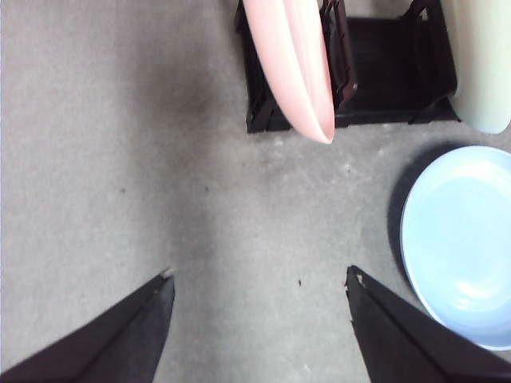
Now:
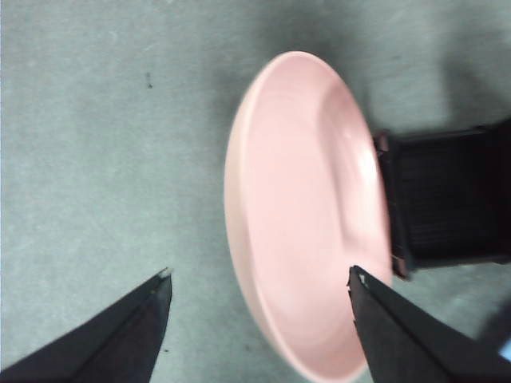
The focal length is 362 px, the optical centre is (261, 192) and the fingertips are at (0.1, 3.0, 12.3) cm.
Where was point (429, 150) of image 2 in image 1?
[358, 30]
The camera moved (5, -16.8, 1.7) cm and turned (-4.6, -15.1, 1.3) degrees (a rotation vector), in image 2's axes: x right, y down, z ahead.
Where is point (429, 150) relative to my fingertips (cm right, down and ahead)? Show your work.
In image 1: (358, 30)
Lens distortion: small
With the camera's turn undone = (358, 30) rotated by (4.6, 15.1, -1.3) degrees = (473, -32)
Shift in y = -32 − 150 = -182 px
Pixels from centre = -32 − 192 = -224 px
Depth = (focal length × move down − pixels from centre × move ahead) ÷ shift = (362 × (-16.8) − (-224) × 1.7) ÷ (-182) = (-6081.6 − (-380.8)) ÷ (-182) = -5700.8 ÷ (-182) = 31.3 cm
Right of the camera = (x − centre x) × depth ÷ focal length = (429 − 261) × 31.3 ÷ 362 = 14.5 cm
Down from the camera = (y − centre y) × depth ÷ focal length = (150 − 192) × 31.3 ÷ 362 = -3.6 cm
From the fingertips = (right, down, depth) − fingertips = (14.5, -3.6, 31.3) − (0.1, 3.0, 12.3) = (14.4, -6.6, 19.0) cm
If I closed now, would that point be between the fingertips? no
